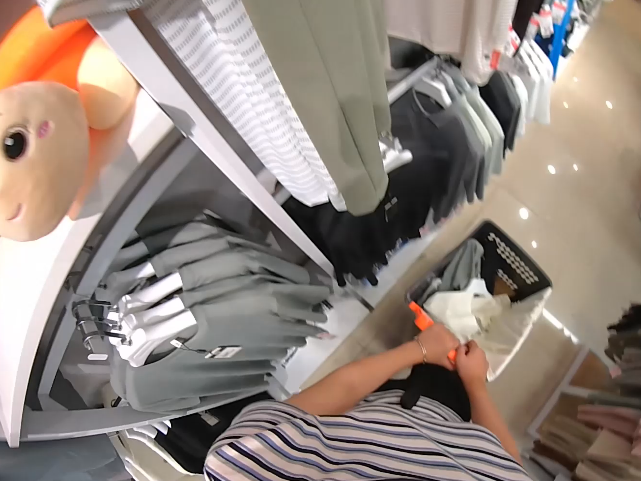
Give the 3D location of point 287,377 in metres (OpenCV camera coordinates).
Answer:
(-0.181, 0.686, 1.385)

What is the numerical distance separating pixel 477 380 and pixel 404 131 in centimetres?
72.9

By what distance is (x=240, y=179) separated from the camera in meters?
0.340

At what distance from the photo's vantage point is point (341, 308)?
4.672 ft

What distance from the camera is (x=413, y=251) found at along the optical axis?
1.433m

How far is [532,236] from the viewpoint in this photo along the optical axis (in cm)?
446.5

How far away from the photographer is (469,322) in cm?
93.8

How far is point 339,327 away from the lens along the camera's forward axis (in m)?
1.400

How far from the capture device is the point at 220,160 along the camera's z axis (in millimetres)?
300

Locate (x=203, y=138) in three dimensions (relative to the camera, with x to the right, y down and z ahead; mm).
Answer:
(-118, -99, 266)

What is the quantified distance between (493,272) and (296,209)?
32.50 inches

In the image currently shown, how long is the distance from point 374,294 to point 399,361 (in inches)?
35.20

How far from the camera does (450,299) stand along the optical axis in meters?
0.958

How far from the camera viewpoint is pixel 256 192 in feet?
1.242

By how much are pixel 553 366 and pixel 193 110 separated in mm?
1716

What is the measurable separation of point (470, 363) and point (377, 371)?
0.716 ft

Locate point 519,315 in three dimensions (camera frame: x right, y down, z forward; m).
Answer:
(0.711, 0.275, 0.879)
